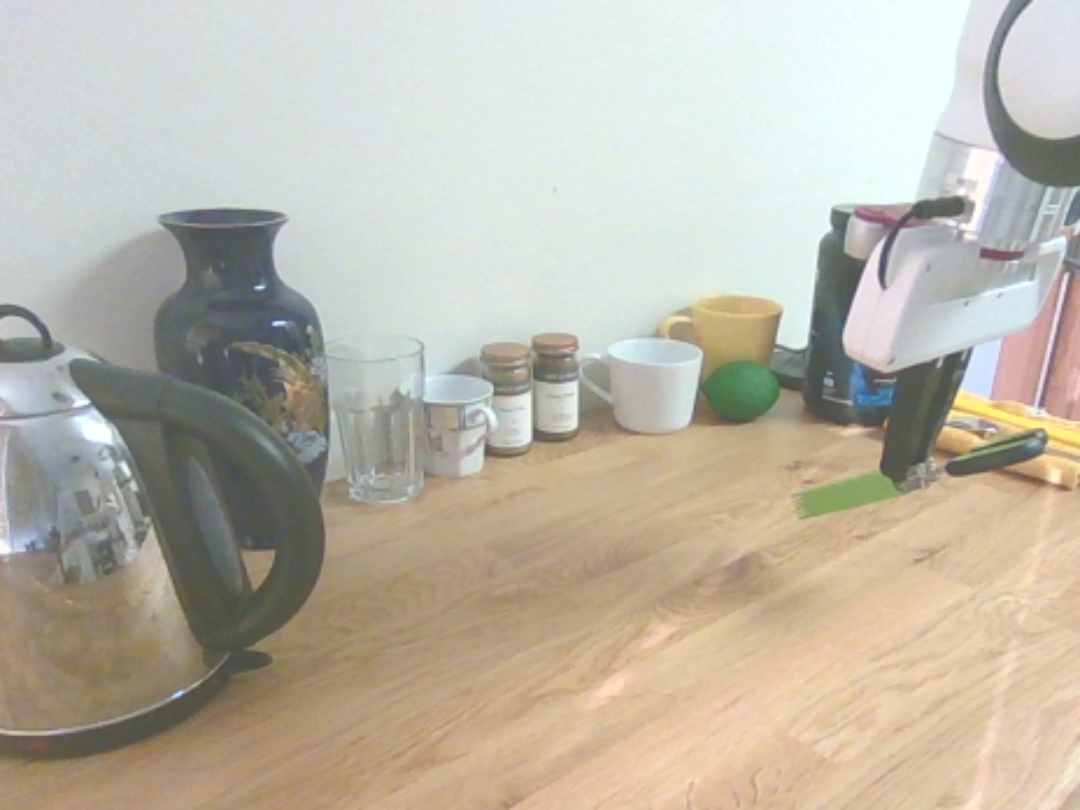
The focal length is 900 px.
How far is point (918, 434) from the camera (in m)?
0.61
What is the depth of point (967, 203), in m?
0.52
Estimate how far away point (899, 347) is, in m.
0.52
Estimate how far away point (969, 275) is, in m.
0.55
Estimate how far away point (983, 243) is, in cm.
53.3
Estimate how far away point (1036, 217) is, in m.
0.52
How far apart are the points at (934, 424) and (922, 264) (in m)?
0.16
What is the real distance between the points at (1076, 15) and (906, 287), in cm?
15.8
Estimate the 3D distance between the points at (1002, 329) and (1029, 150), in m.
0.21
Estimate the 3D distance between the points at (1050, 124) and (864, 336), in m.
0.16
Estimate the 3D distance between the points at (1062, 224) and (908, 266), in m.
0.12
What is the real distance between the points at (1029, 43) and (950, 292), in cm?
16.6
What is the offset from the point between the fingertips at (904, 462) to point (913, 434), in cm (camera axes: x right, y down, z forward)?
-0.2, -1.8, -2.9
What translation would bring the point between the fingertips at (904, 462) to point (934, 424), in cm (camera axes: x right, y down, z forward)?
1.5, -2.5, -2.1
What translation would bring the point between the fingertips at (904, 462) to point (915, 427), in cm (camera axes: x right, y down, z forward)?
-0.1, -2.3, -3.3
